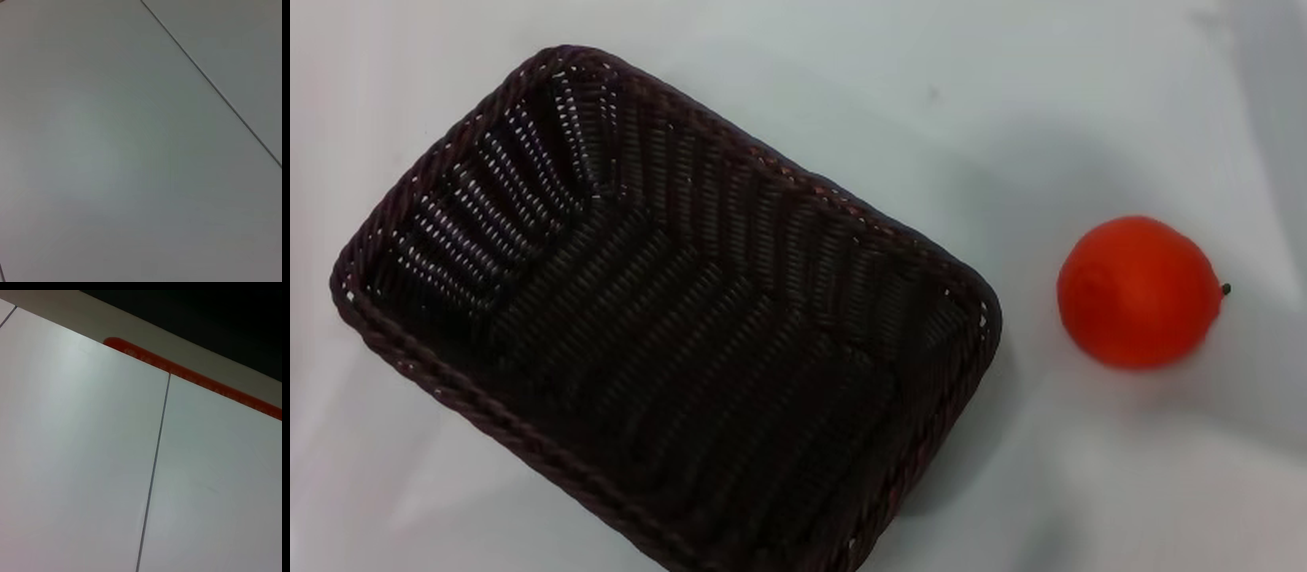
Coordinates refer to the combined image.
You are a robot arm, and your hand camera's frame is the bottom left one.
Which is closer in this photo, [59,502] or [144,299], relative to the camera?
[59,502]

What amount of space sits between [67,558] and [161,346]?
1.526 metres

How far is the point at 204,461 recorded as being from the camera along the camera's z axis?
0.728 metres

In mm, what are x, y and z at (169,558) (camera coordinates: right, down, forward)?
(46, 201, 571)

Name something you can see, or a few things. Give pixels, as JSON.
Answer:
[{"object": "red strip", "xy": [204, 384]}]

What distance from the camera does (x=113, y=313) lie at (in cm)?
188.7

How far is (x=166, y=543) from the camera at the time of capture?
0.584 metres

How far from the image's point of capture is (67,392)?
0.698 m

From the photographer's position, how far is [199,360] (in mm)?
1946

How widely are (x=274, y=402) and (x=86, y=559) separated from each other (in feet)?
5.670

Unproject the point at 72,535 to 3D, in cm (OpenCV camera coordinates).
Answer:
(-10.2, 15.5, 52.9)

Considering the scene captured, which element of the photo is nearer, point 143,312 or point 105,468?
point 105,468

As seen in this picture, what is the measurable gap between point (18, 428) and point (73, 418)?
0.105m

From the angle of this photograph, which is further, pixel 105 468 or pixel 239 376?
pixel 239 376

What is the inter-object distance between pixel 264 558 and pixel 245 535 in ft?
0.153

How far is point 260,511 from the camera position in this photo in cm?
70.4

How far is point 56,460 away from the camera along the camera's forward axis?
0.593 metres

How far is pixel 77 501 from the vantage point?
56.4 cm
